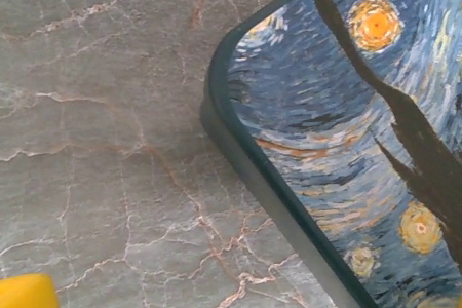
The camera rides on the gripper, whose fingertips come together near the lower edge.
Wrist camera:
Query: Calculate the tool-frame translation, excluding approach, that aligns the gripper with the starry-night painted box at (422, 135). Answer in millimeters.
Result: Right: 38 mm; up: 34 mm.
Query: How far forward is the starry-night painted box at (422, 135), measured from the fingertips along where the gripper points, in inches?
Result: 0.6 in.
